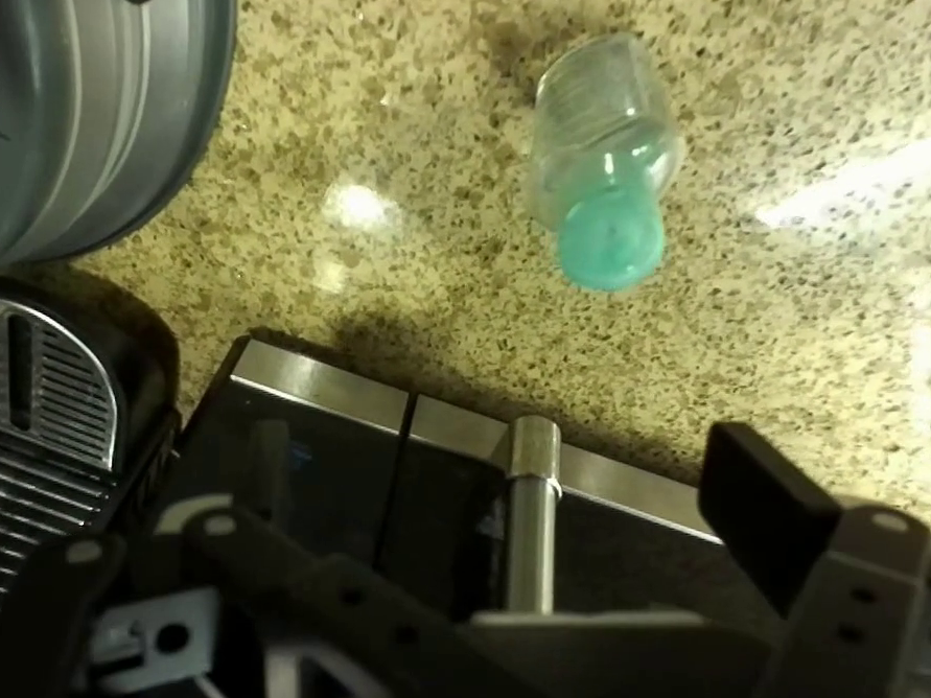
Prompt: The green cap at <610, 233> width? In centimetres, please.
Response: ~2.2 cm

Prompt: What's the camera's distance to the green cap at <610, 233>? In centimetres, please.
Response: ~16.5 cm

